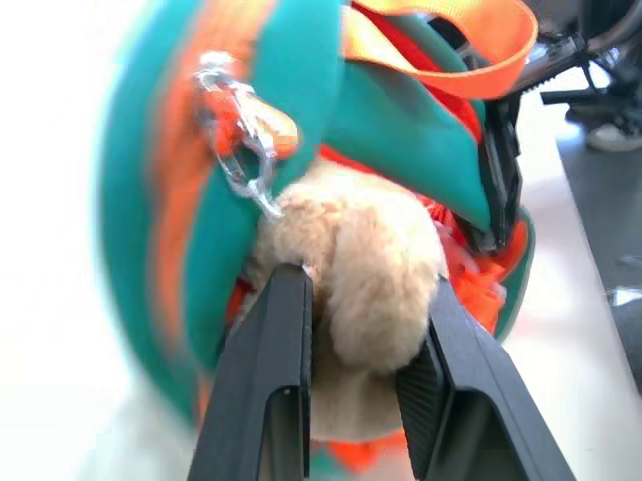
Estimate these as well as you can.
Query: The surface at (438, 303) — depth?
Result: Approximately 0.069 meters.
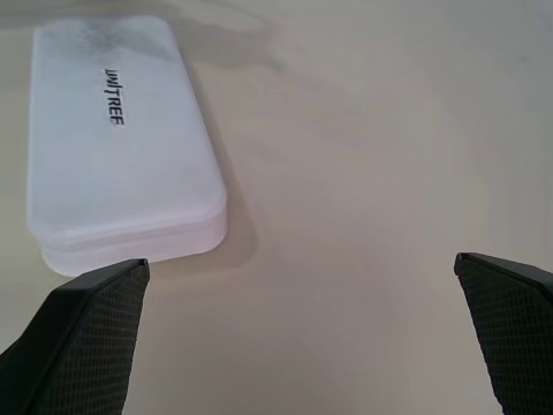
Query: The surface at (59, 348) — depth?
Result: Approximately 0.060 meters.
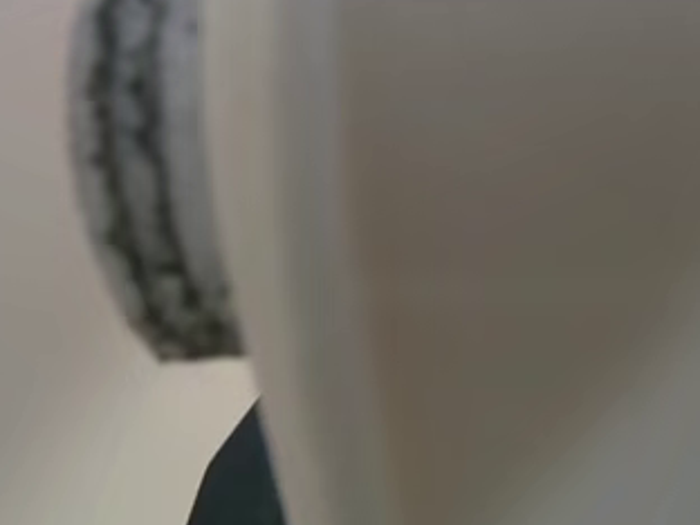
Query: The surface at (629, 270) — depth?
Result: Approximately 0.052 meters.
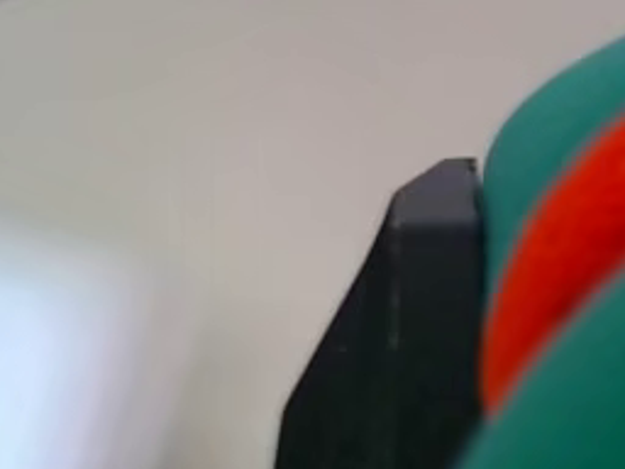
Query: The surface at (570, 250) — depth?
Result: Approximately 0.061 meters.
